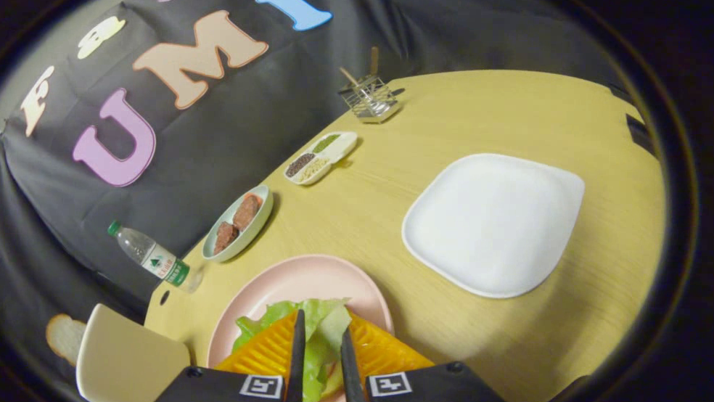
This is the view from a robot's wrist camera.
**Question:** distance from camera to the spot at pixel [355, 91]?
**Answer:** 44 cm

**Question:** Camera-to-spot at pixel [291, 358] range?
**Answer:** 8 cm

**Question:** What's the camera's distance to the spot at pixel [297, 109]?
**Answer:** 71 cm

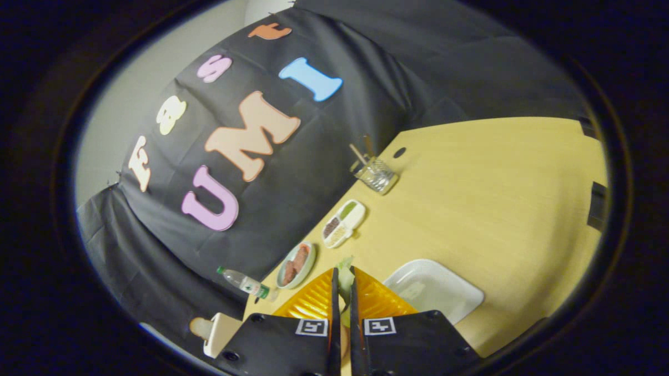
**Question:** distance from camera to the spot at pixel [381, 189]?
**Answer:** 46 cm

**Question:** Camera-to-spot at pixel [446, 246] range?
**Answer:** 21 cm

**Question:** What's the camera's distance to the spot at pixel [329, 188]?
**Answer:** 82 cm

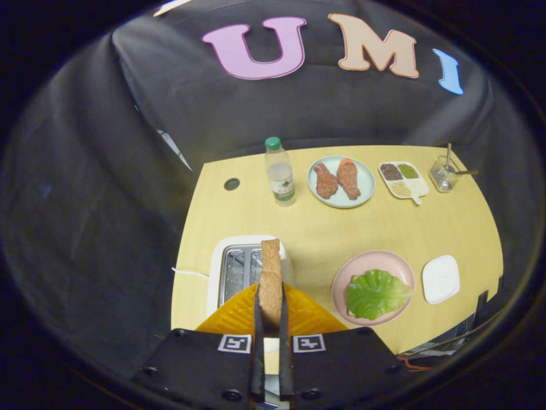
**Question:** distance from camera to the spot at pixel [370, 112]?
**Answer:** 59 cm

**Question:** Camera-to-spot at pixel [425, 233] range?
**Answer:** 39 cm

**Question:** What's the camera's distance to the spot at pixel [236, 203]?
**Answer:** 57 cm

